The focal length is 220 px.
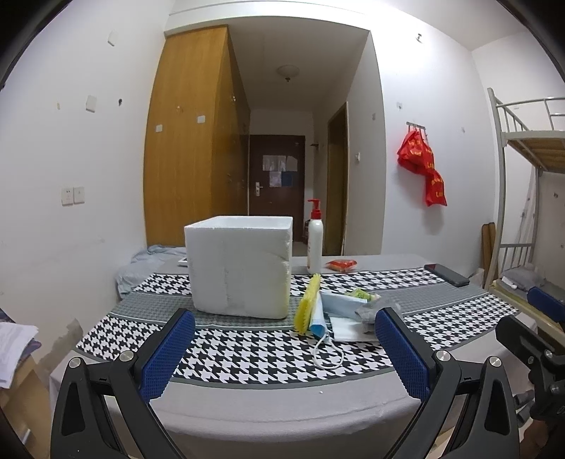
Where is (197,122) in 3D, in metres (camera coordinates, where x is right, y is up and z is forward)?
(-0.647, 0.923, 1.343)

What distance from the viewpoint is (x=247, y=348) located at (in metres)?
0.292

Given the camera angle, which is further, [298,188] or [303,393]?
[298,188]

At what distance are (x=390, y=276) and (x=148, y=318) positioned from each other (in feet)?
1.970

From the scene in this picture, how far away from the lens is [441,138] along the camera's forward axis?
4.450 feet

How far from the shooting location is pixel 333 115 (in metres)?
2.481

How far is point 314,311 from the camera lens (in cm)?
32.5

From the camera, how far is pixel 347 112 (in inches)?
79.68

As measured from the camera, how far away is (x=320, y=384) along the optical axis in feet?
0.733

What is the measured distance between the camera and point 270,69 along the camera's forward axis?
2073 mm

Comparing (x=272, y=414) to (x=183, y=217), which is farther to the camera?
(x=183, y=217)

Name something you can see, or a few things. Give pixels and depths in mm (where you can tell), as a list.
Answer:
- yellow sponge (308, 303): 312 mm
- white foam box (240, 267): 348 mm
- houndstooth runner (247, 357): 274 mm
- light blue face mask (318, 320): 305 mm
- grey cloth (371, 311)

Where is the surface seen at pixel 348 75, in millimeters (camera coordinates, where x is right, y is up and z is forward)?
(724, 1922, 1820)

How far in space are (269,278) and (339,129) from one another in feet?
9.353

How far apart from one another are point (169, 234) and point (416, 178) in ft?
6.551

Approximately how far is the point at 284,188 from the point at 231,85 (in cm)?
239.6

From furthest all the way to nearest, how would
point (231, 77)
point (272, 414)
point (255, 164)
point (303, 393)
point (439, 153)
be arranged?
point (255, 164), point (231, 77), point (439, 153), point (303, 393), point (272, 414)

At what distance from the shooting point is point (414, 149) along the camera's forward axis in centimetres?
127.2
